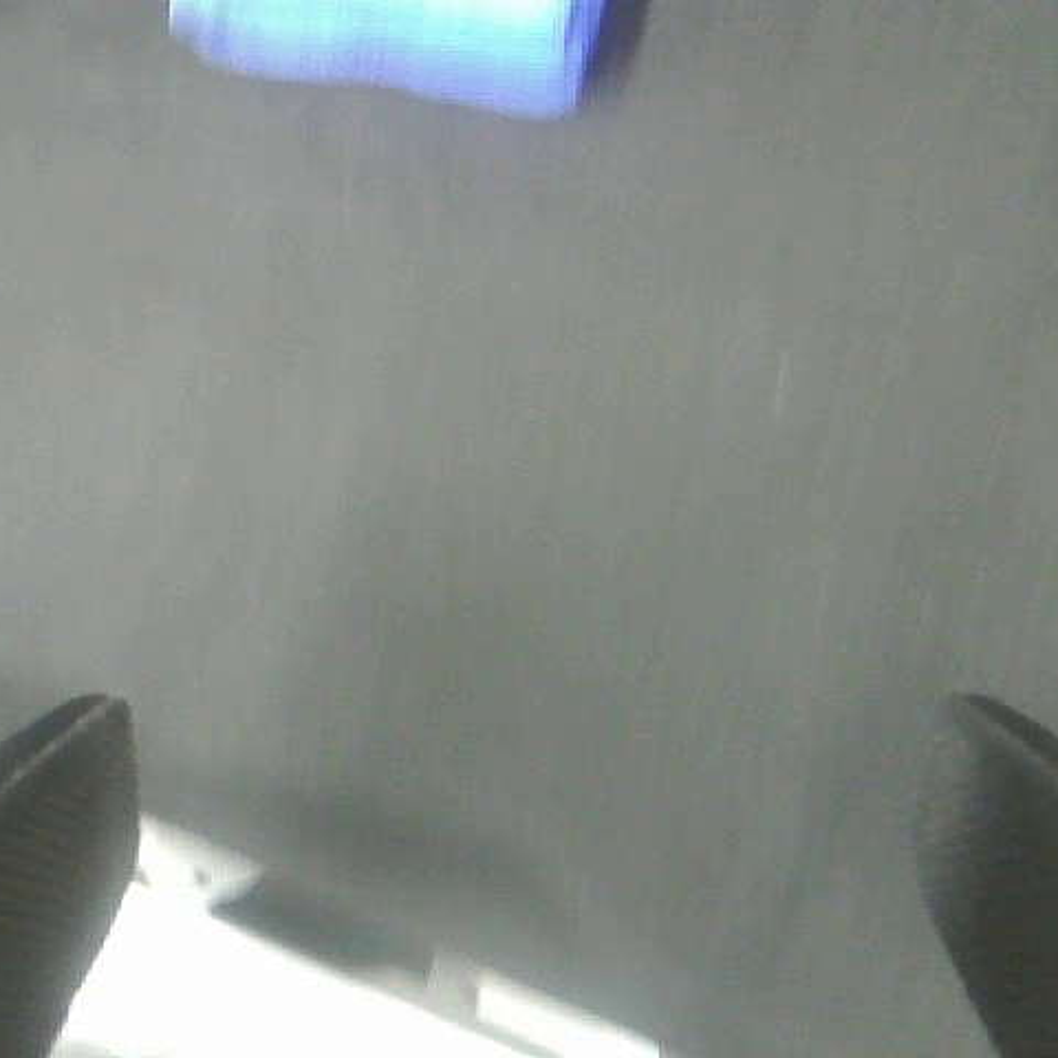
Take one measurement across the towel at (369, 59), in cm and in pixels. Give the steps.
Real size: about 18.3 cm
Opposite edges: (203, 59), (624, 59)
Size in the image = 624 - 203 = 421 px
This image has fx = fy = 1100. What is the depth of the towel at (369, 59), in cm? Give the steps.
Depth = focal length * real size / size in the image = 1100 * 18.3 / 421 = 47.8 cm
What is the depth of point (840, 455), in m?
0.395
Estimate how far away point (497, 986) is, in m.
0.399
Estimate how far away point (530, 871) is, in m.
0.401
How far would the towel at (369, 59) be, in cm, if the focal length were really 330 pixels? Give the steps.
Depth = focal length * real size / size in the image = 330 * 18.3 / 421 = 14.3 cm
